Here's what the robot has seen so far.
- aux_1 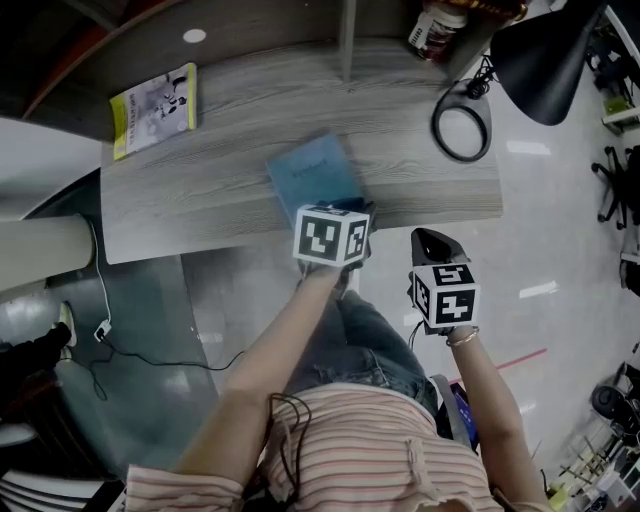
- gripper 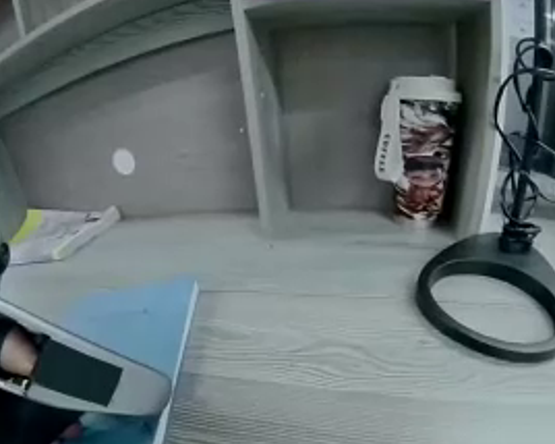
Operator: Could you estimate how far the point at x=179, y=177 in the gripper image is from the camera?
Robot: Roughly 55.8 cm.
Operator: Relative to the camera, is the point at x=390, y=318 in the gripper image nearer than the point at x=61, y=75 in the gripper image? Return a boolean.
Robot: True
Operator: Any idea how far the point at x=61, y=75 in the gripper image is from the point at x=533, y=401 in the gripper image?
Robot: Roughly 75.4 cm.
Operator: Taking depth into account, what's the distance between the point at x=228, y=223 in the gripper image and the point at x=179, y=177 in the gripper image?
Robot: Roughly 14.2 cm.
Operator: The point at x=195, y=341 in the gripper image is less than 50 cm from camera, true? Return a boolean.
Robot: True
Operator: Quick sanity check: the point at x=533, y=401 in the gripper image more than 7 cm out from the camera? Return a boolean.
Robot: True
